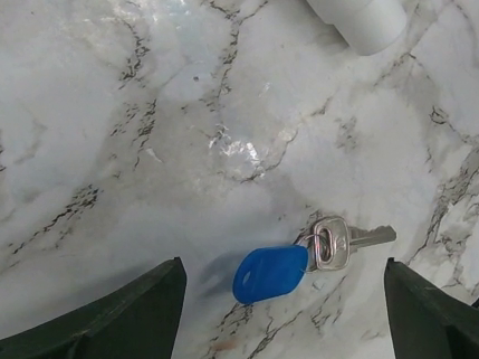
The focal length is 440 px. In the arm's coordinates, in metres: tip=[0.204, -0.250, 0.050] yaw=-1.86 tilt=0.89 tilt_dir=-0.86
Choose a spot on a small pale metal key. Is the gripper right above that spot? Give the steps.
Small pale metal key: at (337, 239)
Going straight down, the gripper lands at: (259, 262)
Gap right in the picture ≈ 0.050 m
Gap up in the picture ≈ -0.001 m
Picture right, in the arm's axes = (cos(yaw), sin(yaw)) = (cos(-1.86), sin(-1.86)) = (-0.285, -0.958)
Picture up, in the arm's axes = (-sin(yaw), cos(yaw)) = (0.958, -0.285)
Move = gap right * picture right + gap up * picture up = 0.050 * (-0.285, -0.958) + (-0.001) * (0.958, -0.285) = (-0.015, -0.048) m
Goal = tip + move = (0.204, -0.250) + (-0.015, -0.048) = (0.189, -0.298) m
Length of the move = sqrt((-0.015)^2 + (-0.048)^2) = 0.050 m
Lined up (within 0.02 m)? 0.050 >= 0.02, so no
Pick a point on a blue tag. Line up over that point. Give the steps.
Blue tag: at (270, 273)
Going straight down, the gripper lands at: (259, 262)
Gap right in the picture ≈ 0.006 m
Gap up in the picture ≈ -0.006 m
Picture right, in the arm's axes = (cos(yaw), sin(yaw)) = (cos(-1.86), sin(-1.86)) = (-0.285, -0.958)
Picture up, in the arm's axes = (-sin(yaw), cos(yaw)) = (0.958, -0.285)
Move = gap right * picture right + gap up * picture up = 0.006 * (-0.285, -0.958) + (-0.006) * (0.958, -0.285) = (-0.007, -0.004) m
Goal = tip + move = (0.204, -0.250) + (-0.007, -0.004) = (0.197, -0.254) m
Length of the move = sqrt((-0.007)^2 + (-0.004)^2) = 0.008 m
Lined up to begin with (within 0.02 m)? 0.008 < 0.02, so yes
